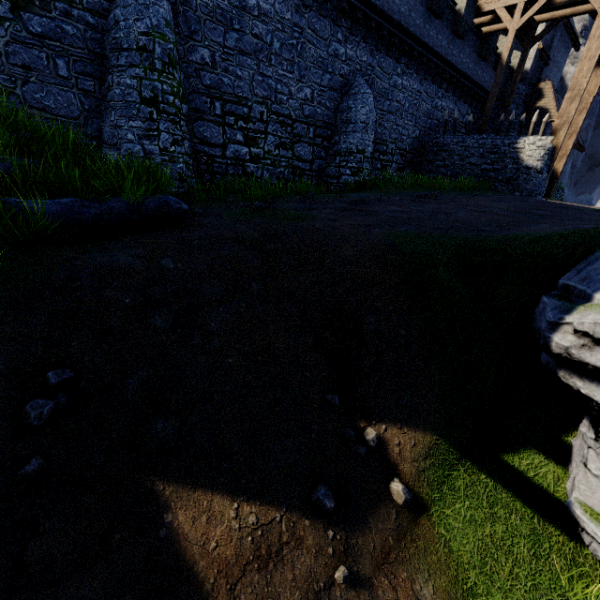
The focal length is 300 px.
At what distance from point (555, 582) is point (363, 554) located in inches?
114

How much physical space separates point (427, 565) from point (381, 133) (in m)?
19.9

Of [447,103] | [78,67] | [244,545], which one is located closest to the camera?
[244,545]

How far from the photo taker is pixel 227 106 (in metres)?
12.0

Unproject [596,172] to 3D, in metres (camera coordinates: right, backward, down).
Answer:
(75.54, -76.38, -32.34)

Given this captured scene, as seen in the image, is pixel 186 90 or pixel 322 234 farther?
pixel 186 90

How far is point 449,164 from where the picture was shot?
19.5 meters

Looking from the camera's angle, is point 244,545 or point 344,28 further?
point 344,28

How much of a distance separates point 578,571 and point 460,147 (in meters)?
20.9

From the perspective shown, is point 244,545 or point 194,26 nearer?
point 244,545

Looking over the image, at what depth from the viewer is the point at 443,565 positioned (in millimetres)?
4145

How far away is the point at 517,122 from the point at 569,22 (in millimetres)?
10396

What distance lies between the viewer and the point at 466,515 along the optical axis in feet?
15.0

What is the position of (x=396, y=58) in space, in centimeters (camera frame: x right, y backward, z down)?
(534, -1667, -1342)

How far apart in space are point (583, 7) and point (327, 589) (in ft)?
91.0

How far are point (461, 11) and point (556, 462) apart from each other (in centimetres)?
2354

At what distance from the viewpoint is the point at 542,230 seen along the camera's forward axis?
24.8 feet

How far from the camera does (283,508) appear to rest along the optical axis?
367 cm

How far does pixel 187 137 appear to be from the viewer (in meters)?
10.5

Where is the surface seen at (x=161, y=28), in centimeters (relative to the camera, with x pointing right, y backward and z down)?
(-409, -888, -804)

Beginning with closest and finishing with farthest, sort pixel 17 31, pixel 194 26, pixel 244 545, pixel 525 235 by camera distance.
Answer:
pixel 244 545 < pixel 525 235 < pixel 17 31 < pixel 194 26

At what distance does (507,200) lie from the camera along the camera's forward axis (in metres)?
13.1

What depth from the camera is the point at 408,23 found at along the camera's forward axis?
1567 cm
